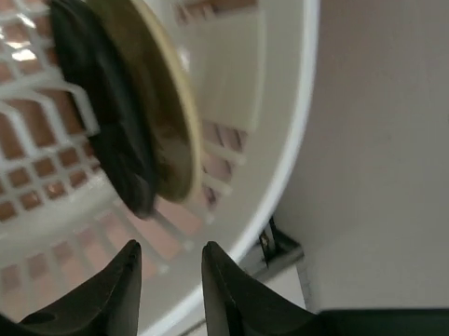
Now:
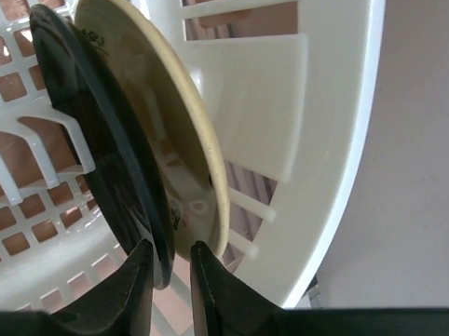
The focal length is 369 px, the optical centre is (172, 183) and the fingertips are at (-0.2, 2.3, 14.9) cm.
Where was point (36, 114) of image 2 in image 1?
[50, 85]
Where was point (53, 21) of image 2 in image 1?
[70, 2]
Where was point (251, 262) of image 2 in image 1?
[226, 200]
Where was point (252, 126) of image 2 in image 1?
[227, 89]
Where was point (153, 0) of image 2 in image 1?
out of view
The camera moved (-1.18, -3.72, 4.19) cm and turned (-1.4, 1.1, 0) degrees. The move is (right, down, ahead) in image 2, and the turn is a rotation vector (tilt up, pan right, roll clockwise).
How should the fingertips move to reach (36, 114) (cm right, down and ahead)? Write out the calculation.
In image 1: (50, 85)
Lens distortion: small
Corrected for the turn = (50, 85) rotated by (1.4, -1.1, 0) degrees = (41, 75)
Parallax in y = 75 − 114 = -39 px
Pixels from centre = 75 − 183 = -108 px
Depth = (focal length × move down − pixels from centre × move ahead) / parallax = (369 × (-3.72) − (-108) × 4.19) / (-39) = (-1372.68 − (-452.52)) / (-39) = -920.16 / (-39) = 23.6 cm
Right of the camera = (x − centre x) × depth / focal length = (36 − 172) × 23.6 / 369 = -8.7 cm
Down from the camera = (y − centre y) × depth / focal length = (114 − 183) × 23.6 / 369 = -4.4 cm
From the fingertips = (right, down, depth) − fingertips = (-8.7, -4.4, 23.6) − (-0.2, 2.3, 14.9) = (-8.5, -6.7, 8.7) cm
Is that point where the fingertips would close? no
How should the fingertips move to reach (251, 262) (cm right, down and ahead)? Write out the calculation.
In image 1: (226, 200)
Lens distortion: small
Corrected for the turn = (226, 200) rotated by (1.4, -1.1, 0) degrees = (219, 191)
Parallax in y = 191 − 262 = -71 px
Pixels from centre = 191 − 183 = 8 px
Depth = (focal length × move down − pixels from centre × move ahead) / parallax = (369 × (-3.72) − 8 × 4.19) / (-71) = (-1372.68 − 33.52) / (-71) = -1406.2 / (-71) = 19.8 cm
Right of the camera = (x − centre x) × depth / focal length = (251 − 172) × 19.8 / 369 = 4.2 cm
Down from the camera = (y − centre y) × depth / focal length = (262 − 183) × 19.8 / 369 = 4.2 cm
From the fingertips = (right, down, depth) − fingertips = (4.2, 4.2, 19.8) − (-0.2, 2.3, 14.9) = (4.4, 1.9, 4.9) cm
Is that point where the fingertips would close? no
